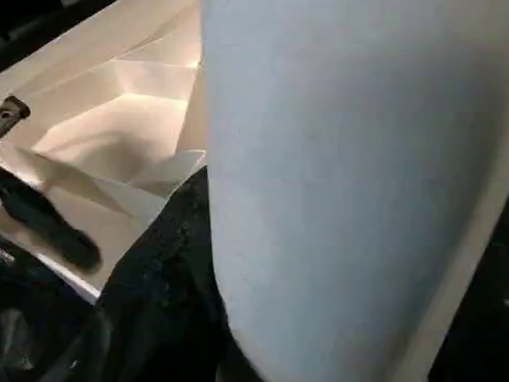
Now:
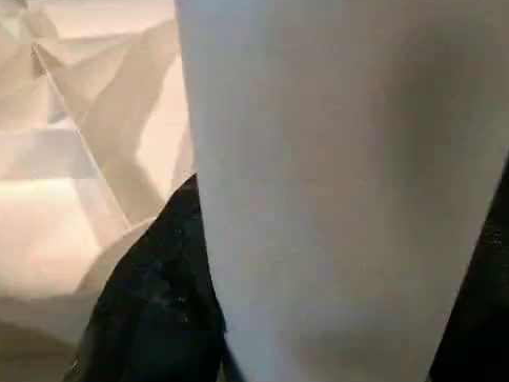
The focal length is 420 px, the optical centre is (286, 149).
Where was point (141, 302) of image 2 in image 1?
on the gripper
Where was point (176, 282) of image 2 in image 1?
on the gripper
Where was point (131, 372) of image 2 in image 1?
on the gripper
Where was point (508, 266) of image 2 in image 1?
on the gripper
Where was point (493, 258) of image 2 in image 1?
on the gripper
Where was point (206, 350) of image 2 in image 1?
on the gripper
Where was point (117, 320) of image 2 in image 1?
on the gripper
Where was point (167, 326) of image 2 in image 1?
on the gripper
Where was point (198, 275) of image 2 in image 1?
on the gripper
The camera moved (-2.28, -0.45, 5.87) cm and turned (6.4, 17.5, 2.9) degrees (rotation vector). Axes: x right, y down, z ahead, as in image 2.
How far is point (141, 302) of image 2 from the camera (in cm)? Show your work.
Same point in image 1: it moves with the camera, so can't triangulate
Depth ~ 6.2 cm
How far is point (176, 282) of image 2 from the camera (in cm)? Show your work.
Same point in image 1: it moves with the camera, so can't triangulate
Depth ~ 6.6 cm
